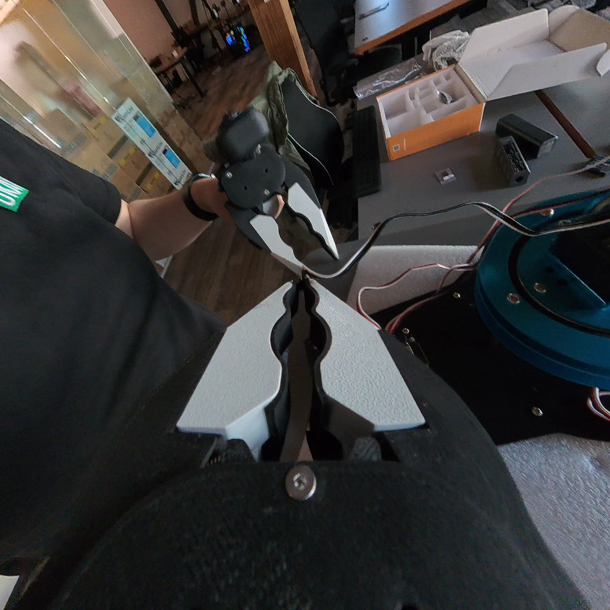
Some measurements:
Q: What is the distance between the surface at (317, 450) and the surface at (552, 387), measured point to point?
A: About 0.181 meters
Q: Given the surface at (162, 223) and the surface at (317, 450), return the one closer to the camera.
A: The surface at (317, 450)
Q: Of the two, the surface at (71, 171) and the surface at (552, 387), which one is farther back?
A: The surface at (71, 171)
